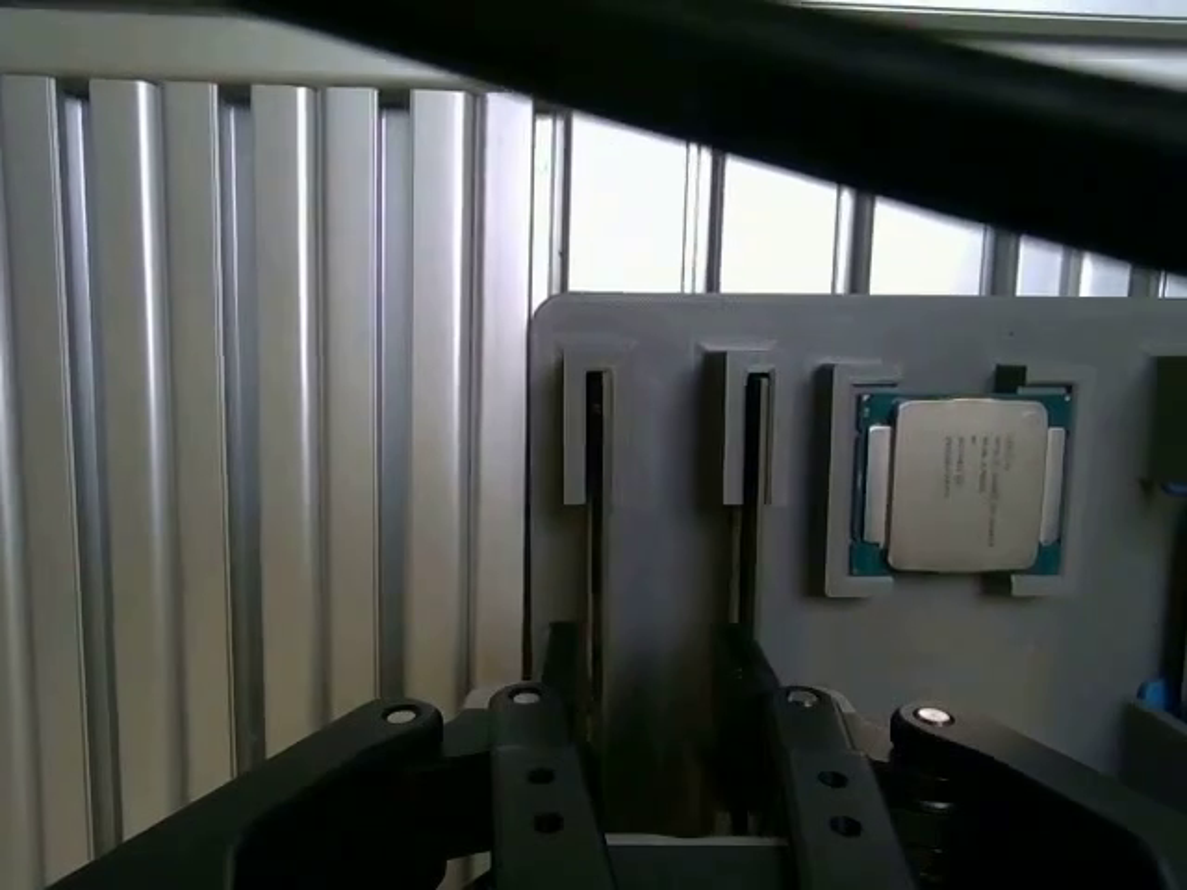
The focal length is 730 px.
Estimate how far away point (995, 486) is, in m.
0.176
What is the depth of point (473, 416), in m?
0.194
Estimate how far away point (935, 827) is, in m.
0.095
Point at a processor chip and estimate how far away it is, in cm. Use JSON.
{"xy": [970, 455], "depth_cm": 17.6}
